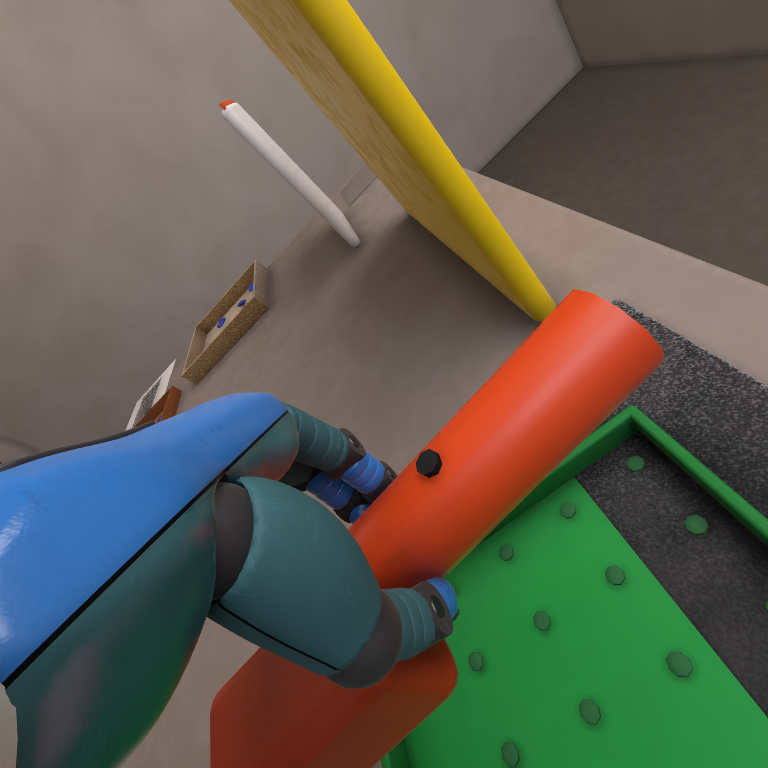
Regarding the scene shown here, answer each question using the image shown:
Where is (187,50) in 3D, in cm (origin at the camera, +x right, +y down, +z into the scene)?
(-84.0, -142.6, 177.4)

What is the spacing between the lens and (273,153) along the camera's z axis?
761mm

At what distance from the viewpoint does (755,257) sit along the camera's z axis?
41.21 inches

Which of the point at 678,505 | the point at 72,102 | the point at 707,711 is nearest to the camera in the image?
the point at 707,711

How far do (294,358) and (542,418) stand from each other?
2.352 ft

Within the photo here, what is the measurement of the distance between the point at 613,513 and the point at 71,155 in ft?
8.236

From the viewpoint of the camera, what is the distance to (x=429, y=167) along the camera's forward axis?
308mm

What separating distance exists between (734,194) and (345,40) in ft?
4.649

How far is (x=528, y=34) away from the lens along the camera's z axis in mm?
2024

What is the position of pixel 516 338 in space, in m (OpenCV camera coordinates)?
(0.140, -0.048, 0.439)

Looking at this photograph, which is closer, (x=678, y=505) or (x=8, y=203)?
(x=678, y=505)

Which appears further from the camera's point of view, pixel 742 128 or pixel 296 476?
pixel 742 128

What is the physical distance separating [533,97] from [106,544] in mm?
2751

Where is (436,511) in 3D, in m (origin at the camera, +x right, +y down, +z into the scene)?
(0.018, 0.044, 0.144)

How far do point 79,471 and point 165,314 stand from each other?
264.8 centimetres

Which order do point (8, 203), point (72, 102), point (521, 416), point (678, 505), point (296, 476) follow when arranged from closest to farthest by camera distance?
point (521, 416)
point (296, 476)
point (678, 505)
point (72, 102)
point (8, 203)

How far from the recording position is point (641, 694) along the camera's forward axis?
0.228 m

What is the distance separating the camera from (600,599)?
26.3cm

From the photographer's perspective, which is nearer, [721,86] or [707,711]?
[707,711]

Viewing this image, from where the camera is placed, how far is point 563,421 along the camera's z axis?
0.447ft

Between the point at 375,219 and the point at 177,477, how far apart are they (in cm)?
93.0

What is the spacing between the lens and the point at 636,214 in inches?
54.58

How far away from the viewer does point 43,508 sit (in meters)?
0.055
